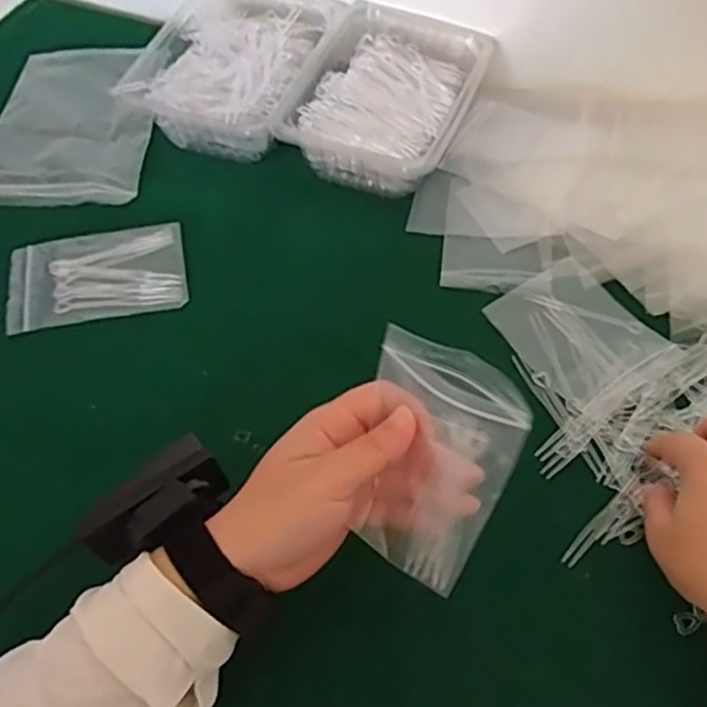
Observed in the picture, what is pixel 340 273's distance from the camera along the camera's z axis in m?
0.518

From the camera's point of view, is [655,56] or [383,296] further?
[655,56]

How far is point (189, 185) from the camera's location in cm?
58.5

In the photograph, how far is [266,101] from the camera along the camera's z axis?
56.1 cm

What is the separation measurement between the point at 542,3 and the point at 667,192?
20.4 cm

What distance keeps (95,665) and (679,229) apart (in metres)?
0.447

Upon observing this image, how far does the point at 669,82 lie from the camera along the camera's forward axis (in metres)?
0.597

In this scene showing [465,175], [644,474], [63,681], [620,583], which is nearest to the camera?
[63,681]

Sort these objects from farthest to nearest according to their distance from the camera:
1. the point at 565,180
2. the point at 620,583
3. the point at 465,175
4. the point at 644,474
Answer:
the point at 465,175 → the point at 565,180 → the point at 620,583 → the point at 644,474

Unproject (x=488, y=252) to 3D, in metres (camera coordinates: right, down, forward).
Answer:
(0.103, -0.073, 0.520)

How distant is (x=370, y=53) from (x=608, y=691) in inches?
20.38

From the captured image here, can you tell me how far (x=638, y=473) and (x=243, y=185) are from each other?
1.234ft

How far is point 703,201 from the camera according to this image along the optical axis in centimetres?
47.9

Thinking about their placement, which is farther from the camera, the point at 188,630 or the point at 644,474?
the point at 644,474

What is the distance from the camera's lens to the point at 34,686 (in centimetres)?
29.8

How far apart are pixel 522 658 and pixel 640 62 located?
0.499 metres

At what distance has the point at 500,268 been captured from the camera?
1.675 ft

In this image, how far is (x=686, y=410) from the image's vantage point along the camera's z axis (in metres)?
0.420

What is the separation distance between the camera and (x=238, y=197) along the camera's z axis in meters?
0.576

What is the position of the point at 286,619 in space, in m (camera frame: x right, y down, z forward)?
(-0.048, 0.195, 0.488)

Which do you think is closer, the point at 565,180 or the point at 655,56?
the point at 565,180

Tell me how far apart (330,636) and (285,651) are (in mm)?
34

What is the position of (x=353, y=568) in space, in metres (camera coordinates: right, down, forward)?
(0.002, 0.162, 0.503)
